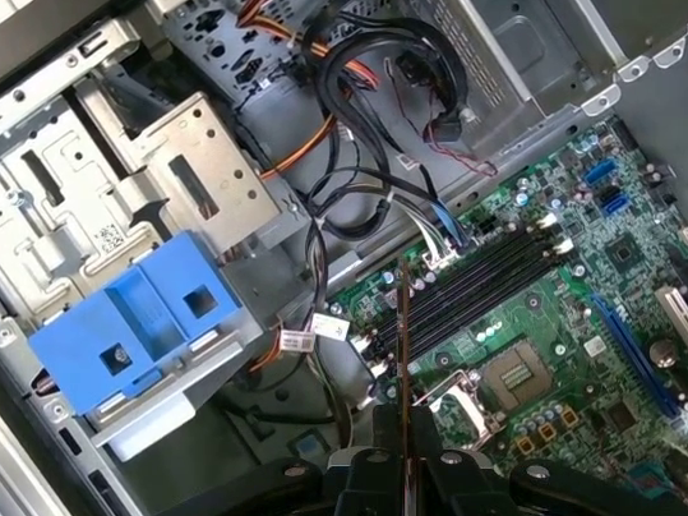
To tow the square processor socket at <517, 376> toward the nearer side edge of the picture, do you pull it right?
yes
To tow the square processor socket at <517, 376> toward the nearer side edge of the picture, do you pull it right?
yes
